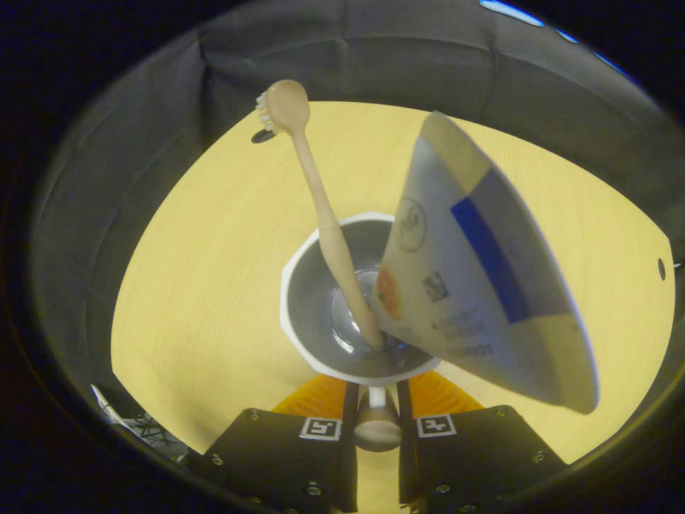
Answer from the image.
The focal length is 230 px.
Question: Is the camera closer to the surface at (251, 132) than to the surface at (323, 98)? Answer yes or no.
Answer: yes

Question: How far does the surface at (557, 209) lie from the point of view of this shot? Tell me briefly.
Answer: I'd say 19.8 cm.

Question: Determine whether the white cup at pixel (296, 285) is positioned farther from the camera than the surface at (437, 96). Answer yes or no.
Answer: no

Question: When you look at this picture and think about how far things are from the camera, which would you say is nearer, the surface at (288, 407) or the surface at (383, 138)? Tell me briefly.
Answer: The surface at (288, 407) is the nearer one.

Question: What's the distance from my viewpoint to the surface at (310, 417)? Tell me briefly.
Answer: Roughly 6.8 cm.

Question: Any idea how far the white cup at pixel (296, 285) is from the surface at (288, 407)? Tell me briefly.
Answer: Estimated: 6.5 cm.

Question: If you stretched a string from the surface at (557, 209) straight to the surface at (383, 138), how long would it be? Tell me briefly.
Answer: My estimate is 27.6 cm.

